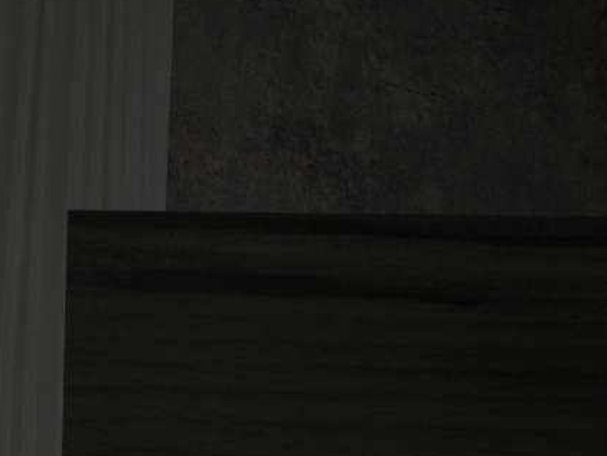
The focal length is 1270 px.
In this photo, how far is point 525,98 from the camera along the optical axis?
10431mm

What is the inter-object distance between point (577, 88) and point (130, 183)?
429 centimetres

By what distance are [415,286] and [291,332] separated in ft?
0.14

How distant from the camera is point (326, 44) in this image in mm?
9624

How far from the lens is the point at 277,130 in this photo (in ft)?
29.9

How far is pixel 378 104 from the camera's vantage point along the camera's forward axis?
9.67 metres

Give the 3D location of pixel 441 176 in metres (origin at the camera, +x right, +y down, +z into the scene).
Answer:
(1.03, -0.37, 9.73)

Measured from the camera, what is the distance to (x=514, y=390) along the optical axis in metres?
0.41

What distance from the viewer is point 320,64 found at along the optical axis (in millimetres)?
9535

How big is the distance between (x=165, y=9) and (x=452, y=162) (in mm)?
2499

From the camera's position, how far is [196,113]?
8.85 m

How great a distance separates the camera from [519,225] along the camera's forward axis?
414 millimetres

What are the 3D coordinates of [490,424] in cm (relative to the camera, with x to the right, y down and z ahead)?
(6, 6, 40)

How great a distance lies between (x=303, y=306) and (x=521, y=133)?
10.0 meters

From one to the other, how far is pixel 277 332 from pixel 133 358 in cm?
5

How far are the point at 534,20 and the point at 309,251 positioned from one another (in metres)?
10.7

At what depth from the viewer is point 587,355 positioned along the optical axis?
409 millimetres

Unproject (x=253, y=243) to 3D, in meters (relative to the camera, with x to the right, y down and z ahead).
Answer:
(-0.02, 0.01, 0.41)
